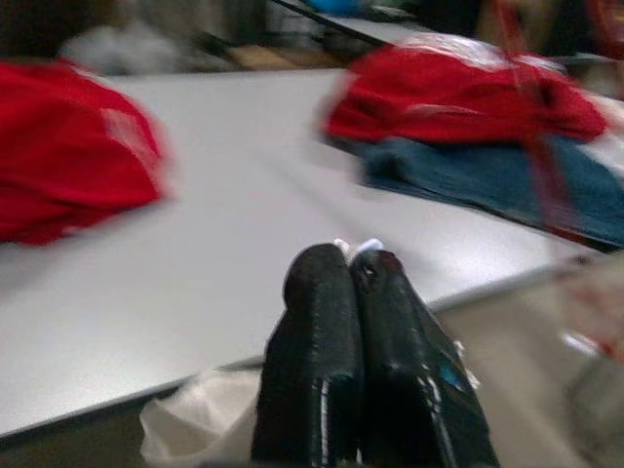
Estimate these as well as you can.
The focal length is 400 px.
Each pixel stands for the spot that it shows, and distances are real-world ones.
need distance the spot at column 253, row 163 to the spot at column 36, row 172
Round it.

It comes to 9 inches.

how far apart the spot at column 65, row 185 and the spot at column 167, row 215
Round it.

Around 4 inches, point to point.

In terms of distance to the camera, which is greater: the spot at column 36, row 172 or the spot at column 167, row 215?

The spot at column 167, row 215 is the more distant one.

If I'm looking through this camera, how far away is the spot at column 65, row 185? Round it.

14 inches, roughly.

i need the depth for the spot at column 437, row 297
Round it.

Looks like 14 inches.

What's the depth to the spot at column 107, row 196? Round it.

About 15 inches.

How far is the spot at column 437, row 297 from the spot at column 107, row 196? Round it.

13 inches

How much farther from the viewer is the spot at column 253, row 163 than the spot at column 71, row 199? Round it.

6 inches more distance.

